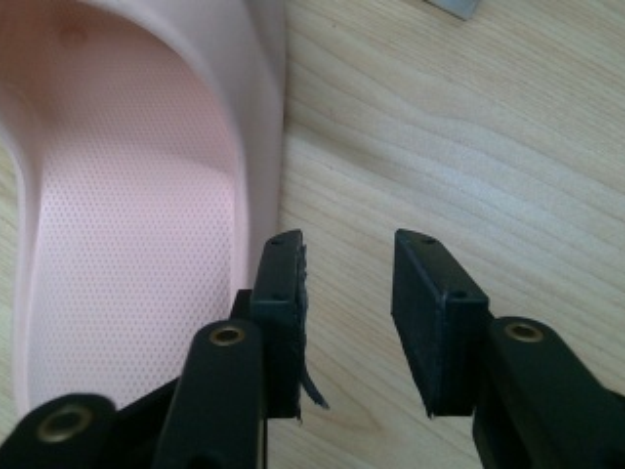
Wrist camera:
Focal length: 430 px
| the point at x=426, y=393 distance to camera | 8.1 centimetres. |
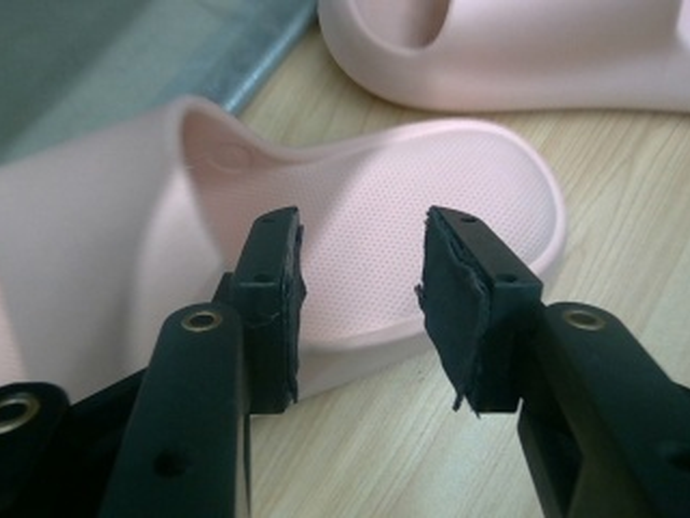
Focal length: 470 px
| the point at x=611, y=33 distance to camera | 19.0 centimetres. |
